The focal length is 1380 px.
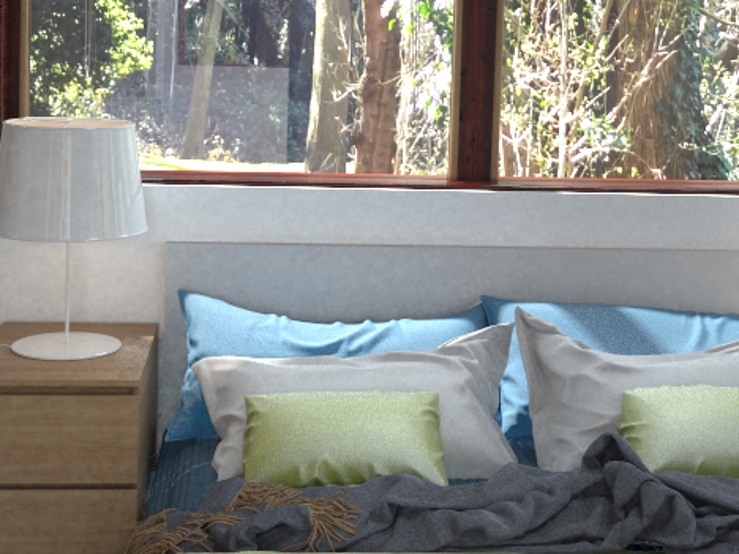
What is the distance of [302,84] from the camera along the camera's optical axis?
4010mm

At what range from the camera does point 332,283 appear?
13.0 ft

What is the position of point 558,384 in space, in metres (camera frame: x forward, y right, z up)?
(3.52, 0.48, -0.27)

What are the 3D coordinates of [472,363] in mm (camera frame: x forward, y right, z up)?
(3539, 263, -216)

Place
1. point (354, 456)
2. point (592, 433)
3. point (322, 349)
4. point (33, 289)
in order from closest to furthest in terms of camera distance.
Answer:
1. point (354, 456)
2. point (592, 433)
3. point (322, 349)
4. point (33, 289)

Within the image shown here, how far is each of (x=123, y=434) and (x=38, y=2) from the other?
4.36 ft

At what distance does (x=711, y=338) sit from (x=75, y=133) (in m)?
1.82

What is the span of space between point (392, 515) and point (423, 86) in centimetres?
160

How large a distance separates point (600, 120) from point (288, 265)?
3.40 ft

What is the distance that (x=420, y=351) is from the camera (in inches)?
142

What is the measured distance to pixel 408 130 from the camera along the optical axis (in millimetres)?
4061

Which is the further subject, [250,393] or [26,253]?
[26,253]

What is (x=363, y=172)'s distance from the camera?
4.07 meters

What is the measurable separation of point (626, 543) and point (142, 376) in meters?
1.30

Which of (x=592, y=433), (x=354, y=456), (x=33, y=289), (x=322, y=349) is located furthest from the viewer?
(x=33, y=289)

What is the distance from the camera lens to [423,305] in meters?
3.98

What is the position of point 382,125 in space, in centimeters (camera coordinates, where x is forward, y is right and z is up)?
(405, 4, 45)

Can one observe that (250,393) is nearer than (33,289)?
Yes

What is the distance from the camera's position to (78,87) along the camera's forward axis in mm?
3961

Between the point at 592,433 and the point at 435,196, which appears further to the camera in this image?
the point at 435,196

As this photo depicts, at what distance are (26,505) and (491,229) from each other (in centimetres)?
148

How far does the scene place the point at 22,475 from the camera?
337 cm

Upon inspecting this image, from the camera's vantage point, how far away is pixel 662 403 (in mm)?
3357
